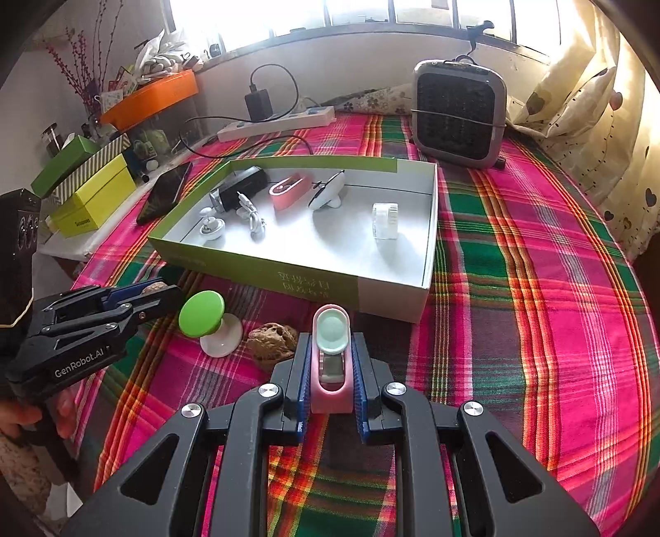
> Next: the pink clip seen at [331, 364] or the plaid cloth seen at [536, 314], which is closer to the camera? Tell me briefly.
Going with the pink clip.
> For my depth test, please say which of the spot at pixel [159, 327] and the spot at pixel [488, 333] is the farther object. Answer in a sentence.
I think the spot at pixel [159, 327].
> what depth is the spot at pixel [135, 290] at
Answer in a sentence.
The depth is 0.155 meters.
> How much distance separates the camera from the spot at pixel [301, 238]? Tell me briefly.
Roughly 0.209 meters from the viewpoint.
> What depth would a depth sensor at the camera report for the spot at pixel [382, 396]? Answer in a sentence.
It's roughly 0.076 meters from the lens.
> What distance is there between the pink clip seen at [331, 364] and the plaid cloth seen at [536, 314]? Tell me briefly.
Close to 0.146 meters.
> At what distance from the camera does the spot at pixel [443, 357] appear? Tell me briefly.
0.130 meters or so.
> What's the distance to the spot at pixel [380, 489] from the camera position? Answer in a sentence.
The spot at pixel [380, 489] sits about 0.089 meters away.
